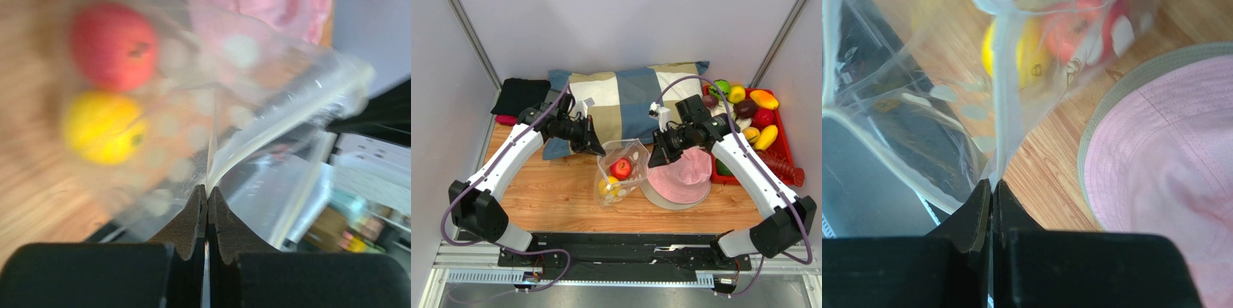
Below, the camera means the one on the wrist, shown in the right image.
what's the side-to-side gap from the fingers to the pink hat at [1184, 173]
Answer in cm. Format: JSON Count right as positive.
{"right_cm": 12.7}

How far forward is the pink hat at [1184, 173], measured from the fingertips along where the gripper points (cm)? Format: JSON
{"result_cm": 2.2}

